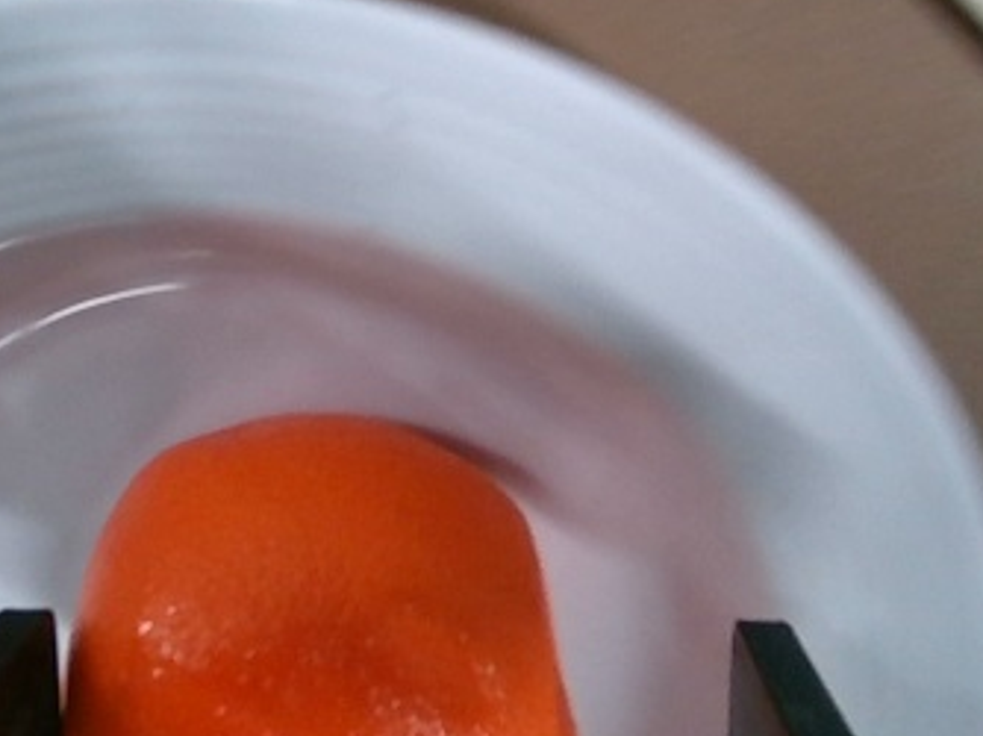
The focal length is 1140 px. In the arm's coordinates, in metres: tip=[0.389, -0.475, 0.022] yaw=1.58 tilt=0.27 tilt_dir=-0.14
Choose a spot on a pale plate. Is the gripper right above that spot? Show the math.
Pale plate: at (254, 122)
Where the gripper would land: (396, 682)
Error right in the picture ≈ -0.013 m
Error up in the picture ≈ 0.083 m
Picture right, in the arm's axes = (cos(yaw), sin(yaw)) = (cos(1.58), sin(1.58)) = (-0.009, 1.000)
Picture up, in the arm's axes = (-sin(yaw), cos(yaw)) = (-1.000, -0.009)
Move = error right * picture right + error up * picture up = -0.013 * (-0.009, 1.000) + 0.083 * (-1.000, -0.009) = (-0.083, -0.014) m
Goal = tip + move = (0.389, -0.475) + (-0.083, -0.014) = (0.306, -0.489) m
Length of the move = sqrt((-0.083)^2 + (-0.014)^2) = 0.084 m
Lined up (within 0.02 m)? 0.084 >= 0.02, so no
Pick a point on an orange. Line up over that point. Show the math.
Orange: at (322, 684)
Where the gripper would land: (396, 682)
Error right in the picture ≈ -0.004 m
Error up in the picture ≈ 0.026 m
Picture right, in the arm's axes = (cos(yaw), sin(yaw)) = (cos(1.58), sin(1.58)) = (-0.009, 1.000)
Picture up, in the arm's axes = (-sin(yaw), cos(yaw)) = (-1.000, -0.009)
Move = error right * picture right + error up * picture up = -0.004 * (-0.009, 1.000) + 0.026 * (-1.000, -0.009) = (-0.026, -0.004) m
Goal = tip + move = (0.389, -0.475) + (-0.026, -0.004) = (0.363, -0.479) m
Length of the move = sqrt((-0.026)^2 + (-0.004)^2) = 0.026 m
Already lined up (within 0.02 m)? 0.026 >= 0.02, so no
